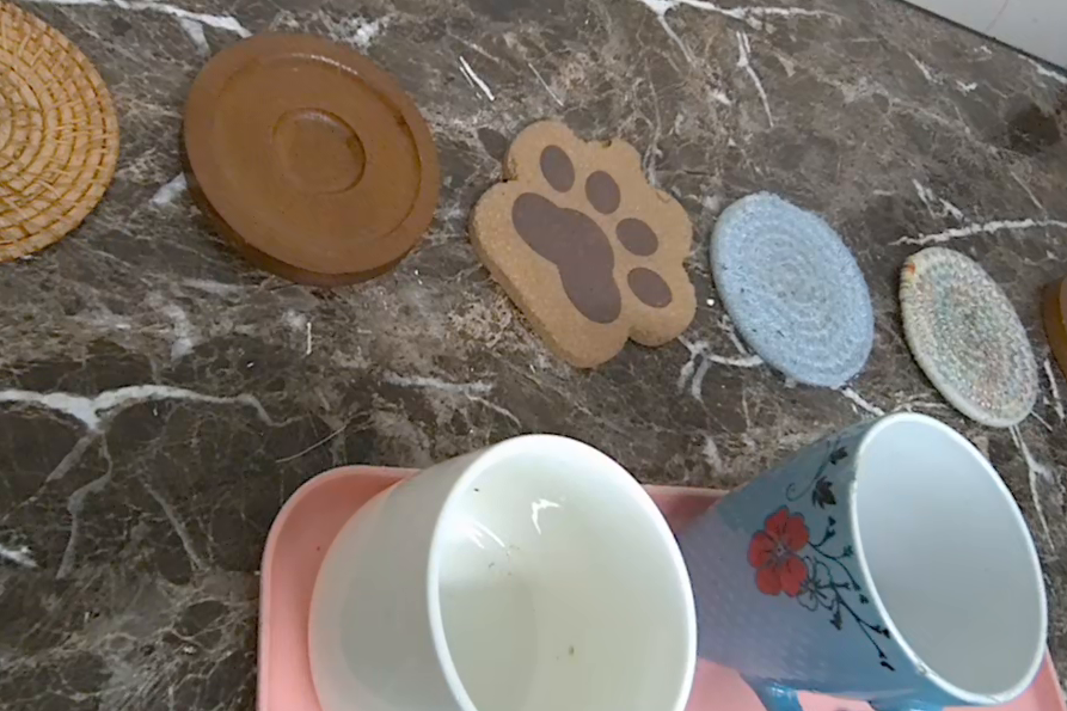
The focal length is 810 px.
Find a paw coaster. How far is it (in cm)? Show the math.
Position in the image: (582, 240)
Opposite edges: (510, 146), (666, 340)
Apparent size = sqrt((666 - 510)**2 + (340 - 146)**2) = 249 px
Physical size ~ 11.2 cm
Depth = focal length * physical size / apparent size = 810 * 11.2 / 249 = 36.4 cm
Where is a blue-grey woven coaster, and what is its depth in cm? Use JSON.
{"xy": [789, 280], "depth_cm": 42.8}
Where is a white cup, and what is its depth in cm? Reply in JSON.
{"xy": [502, 624], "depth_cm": 28.9}
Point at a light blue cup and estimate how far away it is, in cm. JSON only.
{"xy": [869, 589], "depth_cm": 22.7}
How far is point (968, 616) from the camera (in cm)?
26.2
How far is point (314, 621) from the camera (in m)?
0.25
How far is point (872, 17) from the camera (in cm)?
59.9
